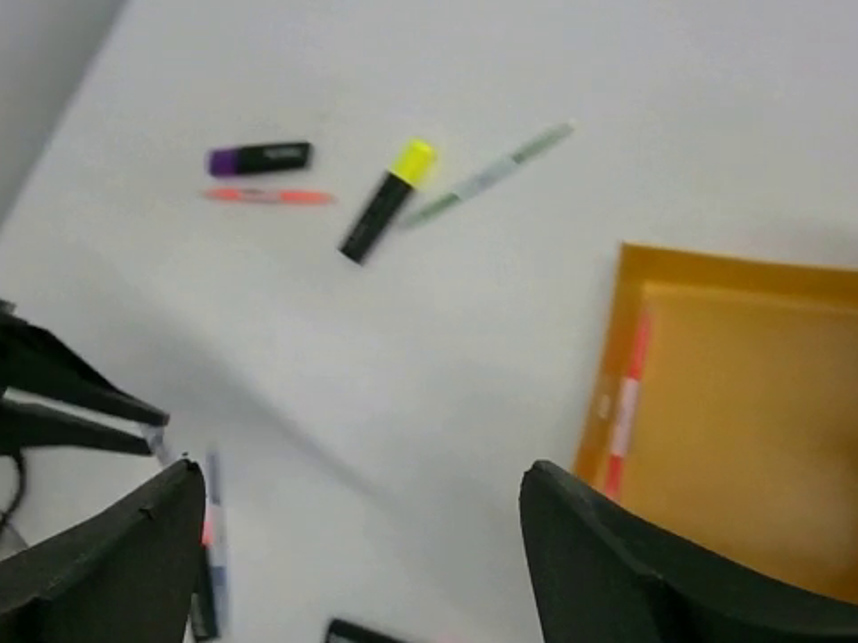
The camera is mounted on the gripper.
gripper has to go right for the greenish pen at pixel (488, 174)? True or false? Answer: true
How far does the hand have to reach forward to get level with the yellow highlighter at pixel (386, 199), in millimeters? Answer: about 378 millimeters
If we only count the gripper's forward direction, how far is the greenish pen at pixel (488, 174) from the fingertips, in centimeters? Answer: about 37.3 centimeters
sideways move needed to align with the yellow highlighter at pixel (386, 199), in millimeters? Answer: 15 millimeters right
